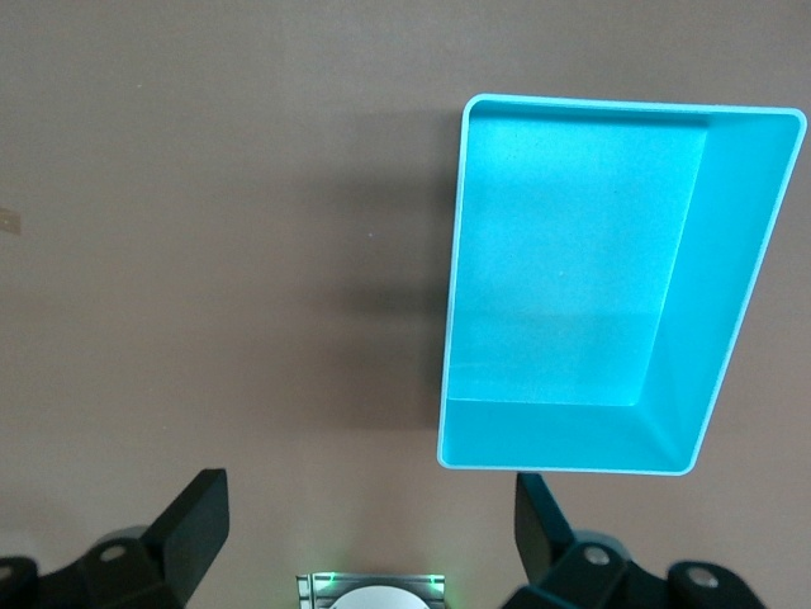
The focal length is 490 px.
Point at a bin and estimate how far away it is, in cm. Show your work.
Pixel: (722, 292)
Opposite edges: (450, 277), (750, 297)
Size in the image = √((750 − 450)² + (297 − 277)²) = 301 px
True size ≈ 25.4 cm
Depth = focal length × true size ÷ size in the image = 490 × 25.4 ÷ 301 = 41.3 cm
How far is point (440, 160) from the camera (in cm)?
44.5
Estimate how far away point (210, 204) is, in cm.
46.0
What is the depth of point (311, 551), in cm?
63.2
